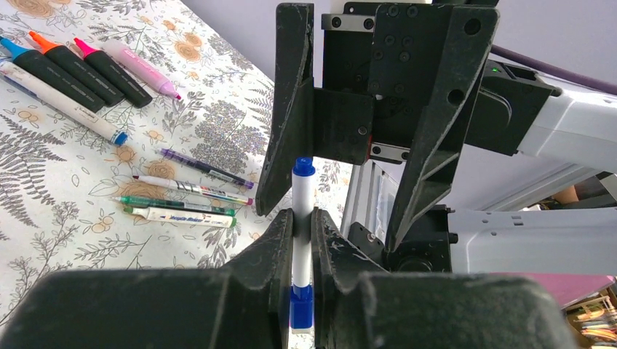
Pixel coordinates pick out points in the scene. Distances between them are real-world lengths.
distance the spot at <102, 102> and the spot at <448, 270> Answer: 0.403 meters
Does the spot at <397, 202> appear deeper in the image than the spot at <514, 227>? Answer: no
Estimate the distance from the camera to the spot at <267, 235>. Answer: 0.108 meters
Work out how far the spot at <102, 102> is from the camera's viewpoint. Answer: 0.323 meters
What depth would a depth sensor at the camera report for the spot at <448, 270>? Answer: 0.327 meters
What's the range from the camera to the spot at <429, 41>? Answer: 0.167 meters
